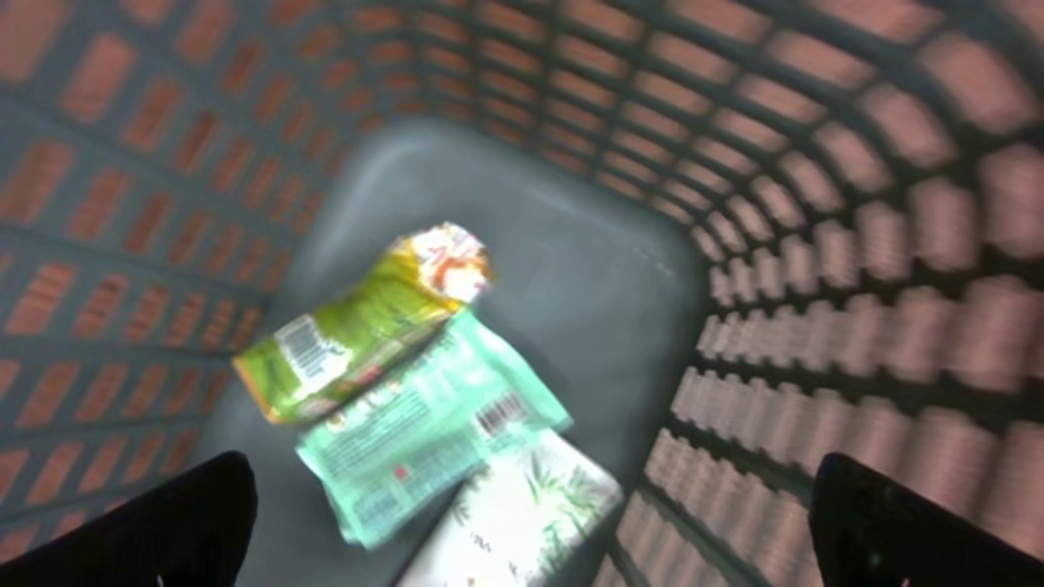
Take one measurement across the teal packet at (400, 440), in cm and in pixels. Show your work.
Actual size ≈ 12.3 cm
Edge pixels: (324, 488), (525, 362)
Size in pixels = √((525 - 324)² + (488 - 362)²) = 237 px
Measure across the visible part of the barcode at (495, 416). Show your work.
Actual size ≈ 2.6 cm
Edge pixels: (480, 426), (521, 402)
Size in pixels = √((521 - 480)² + (426 - 402)²) = 48 px
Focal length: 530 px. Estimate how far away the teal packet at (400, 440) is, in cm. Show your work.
Distance from the camera = focal length · actual size / size in pixels = 530 · 12.3 / 237 = 27.5 cm
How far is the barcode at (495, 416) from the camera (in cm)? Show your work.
Distance from the camera = focal length · actual size / size in pixels = 530 · 2.6 / 48 = 28.7 cm
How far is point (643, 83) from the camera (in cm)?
20.6
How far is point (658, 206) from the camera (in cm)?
29.0
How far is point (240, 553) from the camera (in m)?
0.089
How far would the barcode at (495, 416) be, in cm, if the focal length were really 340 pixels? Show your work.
Distance from the camera = focal length · actual size / size in pixels = 340 · 2.6 / 48 = 18.4 cm
